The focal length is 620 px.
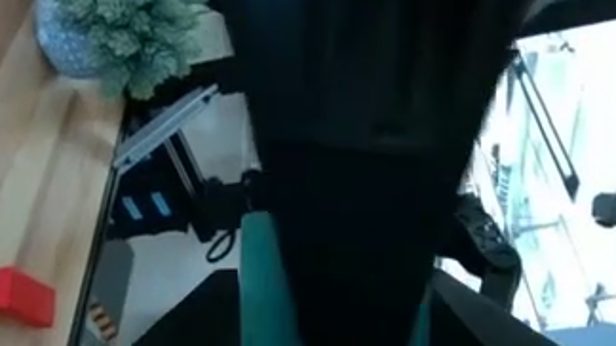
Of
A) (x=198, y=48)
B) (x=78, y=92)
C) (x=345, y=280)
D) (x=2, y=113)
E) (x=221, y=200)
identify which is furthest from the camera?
(x=221, y=200)

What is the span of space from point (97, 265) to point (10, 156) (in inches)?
6.13

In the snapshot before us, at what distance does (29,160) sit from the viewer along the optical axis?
492 millimetres

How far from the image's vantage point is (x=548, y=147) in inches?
159.46

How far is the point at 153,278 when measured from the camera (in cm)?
306.1

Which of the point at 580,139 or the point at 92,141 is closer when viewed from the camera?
the point at 92,141

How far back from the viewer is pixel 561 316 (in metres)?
3.757

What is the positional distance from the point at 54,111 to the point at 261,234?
0.503m

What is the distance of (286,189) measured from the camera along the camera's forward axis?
74 mm

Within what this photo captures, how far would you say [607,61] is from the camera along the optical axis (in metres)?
3.631

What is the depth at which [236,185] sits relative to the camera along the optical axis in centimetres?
91.3

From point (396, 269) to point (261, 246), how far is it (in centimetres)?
2.6

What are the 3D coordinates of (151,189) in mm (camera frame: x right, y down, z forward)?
(-213, 22, 823)

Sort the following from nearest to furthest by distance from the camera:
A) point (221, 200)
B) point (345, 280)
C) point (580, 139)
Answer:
point (345, 280)
point (221, 200)
point (580, 139)

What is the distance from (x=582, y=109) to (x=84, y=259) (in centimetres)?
383.5

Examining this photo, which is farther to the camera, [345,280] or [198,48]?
[198,48]

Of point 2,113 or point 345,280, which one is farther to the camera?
point 2,113

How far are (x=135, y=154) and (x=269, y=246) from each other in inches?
23.90

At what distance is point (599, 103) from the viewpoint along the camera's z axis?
3752mm

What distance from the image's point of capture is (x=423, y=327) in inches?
3.66

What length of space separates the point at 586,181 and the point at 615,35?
901mm

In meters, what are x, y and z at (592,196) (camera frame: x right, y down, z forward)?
(1.732, 0.150, 3.863)

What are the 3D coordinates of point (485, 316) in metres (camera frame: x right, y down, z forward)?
(0.025, 0.020, 0.088)
